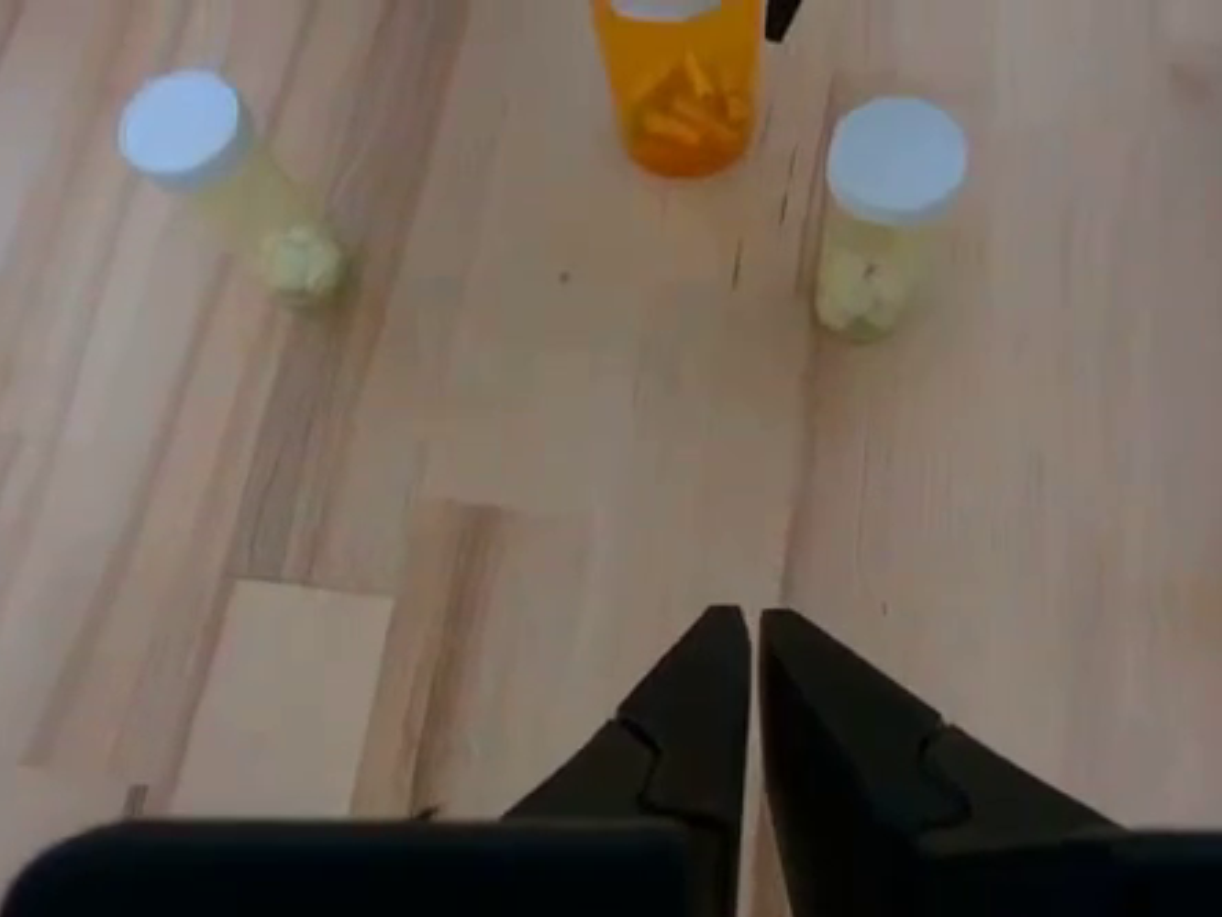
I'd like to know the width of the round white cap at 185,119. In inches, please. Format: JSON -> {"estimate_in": 1.0}
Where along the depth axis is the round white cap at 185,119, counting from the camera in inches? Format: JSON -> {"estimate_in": 7.3}
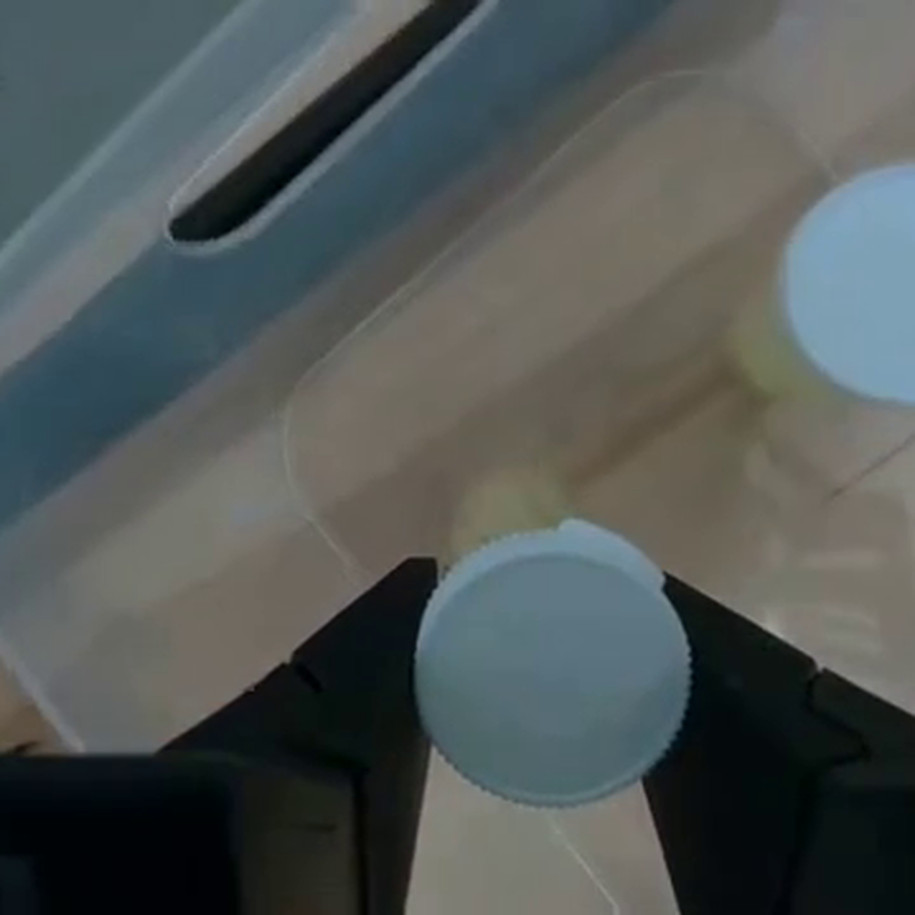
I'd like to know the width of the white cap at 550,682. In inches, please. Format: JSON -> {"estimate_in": 1.0}
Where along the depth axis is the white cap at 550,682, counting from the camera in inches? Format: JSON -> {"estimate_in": 3.0}
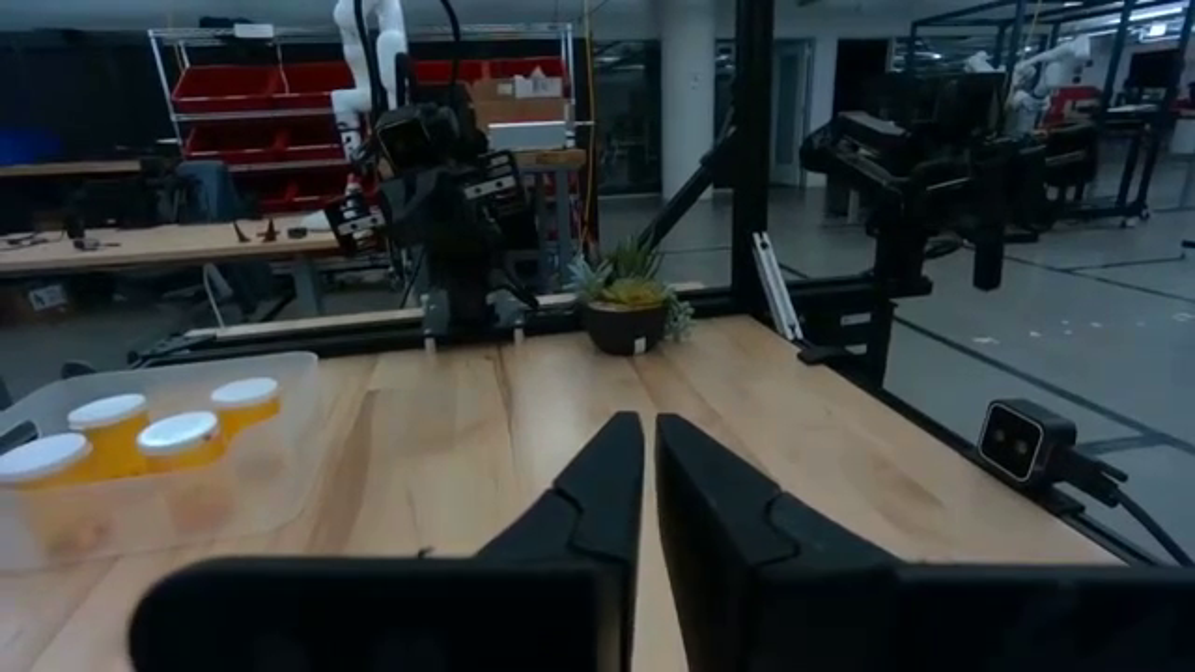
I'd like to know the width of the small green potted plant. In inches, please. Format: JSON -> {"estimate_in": 4.0}
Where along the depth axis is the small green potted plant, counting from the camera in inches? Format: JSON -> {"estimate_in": 25.8}
